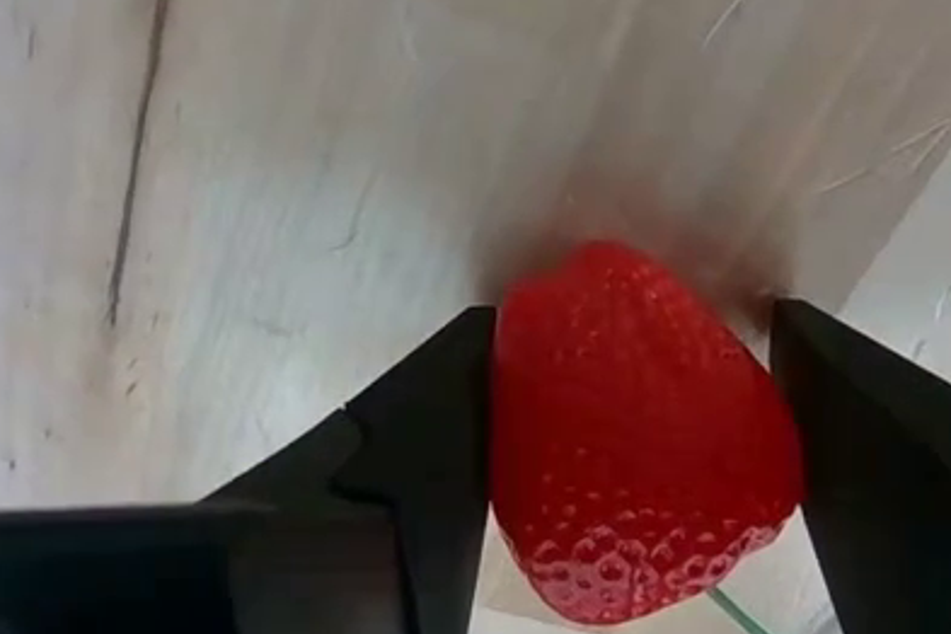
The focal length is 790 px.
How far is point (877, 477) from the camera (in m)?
0.075
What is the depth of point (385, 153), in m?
0.098
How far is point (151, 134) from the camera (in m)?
0.097
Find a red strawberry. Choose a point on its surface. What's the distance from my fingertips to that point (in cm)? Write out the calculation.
Where the fingertips would meet: at (654, 348), depth ≈ 10.9 cm
Red strawberry: at (642, 446), depth ≈ 8.8 cm
Ahead = object depth − fingertip depth = 8.8 − 10.9 = -2.1 cm
Right of the fingertips ≈ -0.3 cm
Down from the fingertips ≈ 0.8 cm
Straight-line distance = √(ahead² + right² + down²) = √((-2.1)² + (-0.3)² + 0.8²) = 2.3 cm
